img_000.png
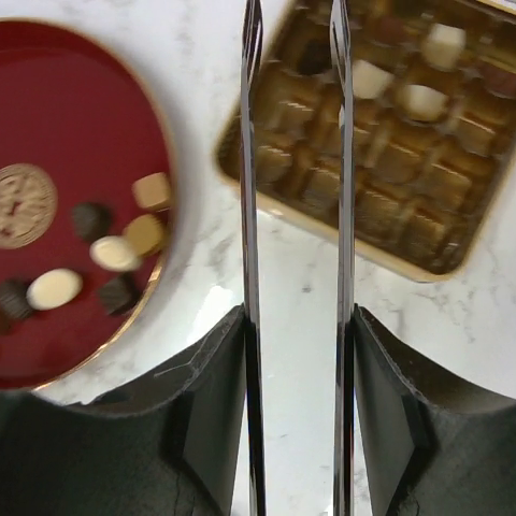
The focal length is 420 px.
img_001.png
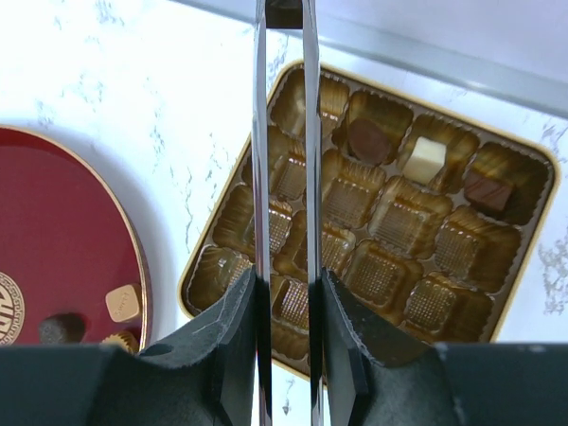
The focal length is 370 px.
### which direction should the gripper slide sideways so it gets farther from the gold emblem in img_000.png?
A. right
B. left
A. right

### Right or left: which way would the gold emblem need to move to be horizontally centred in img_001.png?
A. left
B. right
B. right

